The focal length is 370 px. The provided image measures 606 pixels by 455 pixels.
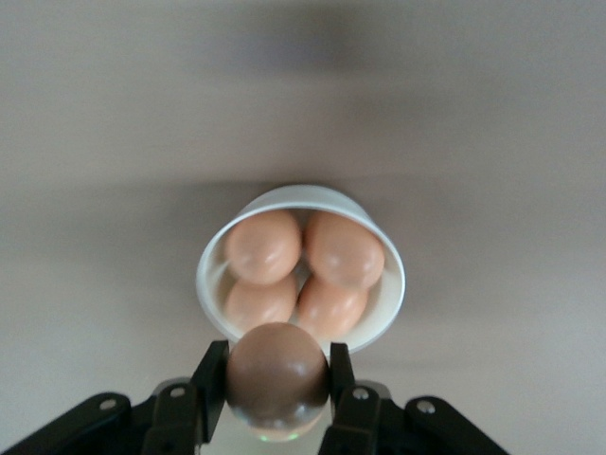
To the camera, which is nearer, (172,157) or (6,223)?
(172,157)

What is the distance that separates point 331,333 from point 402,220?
86mm

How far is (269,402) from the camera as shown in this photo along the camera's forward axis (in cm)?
12.9

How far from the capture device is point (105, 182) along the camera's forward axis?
23.2 centimetres

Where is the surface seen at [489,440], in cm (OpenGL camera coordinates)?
(4.8, -5.5, -9.5)

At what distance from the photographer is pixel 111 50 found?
0.623 feet

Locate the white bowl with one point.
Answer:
(393, 284)

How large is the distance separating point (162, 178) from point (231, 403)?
147mm

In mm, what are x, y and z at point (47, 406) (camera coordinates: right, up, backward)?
(-264, -182, -372)

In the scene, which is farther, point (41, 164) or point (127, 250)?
point (127, 250)

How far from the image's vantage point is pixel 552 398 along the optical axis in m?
0.346

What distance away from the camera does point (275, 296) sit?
22.0 cm

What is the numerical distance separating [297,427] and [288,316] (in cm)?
9.9

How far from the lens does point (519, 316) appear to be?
0.288m

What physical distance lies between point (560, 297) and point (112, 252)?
1.100 ft

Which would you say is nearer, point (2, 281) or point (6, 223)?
point (6, 223)

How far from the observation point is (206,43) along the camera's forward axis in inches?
7.36

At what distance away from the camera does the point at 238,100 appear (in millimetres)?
202
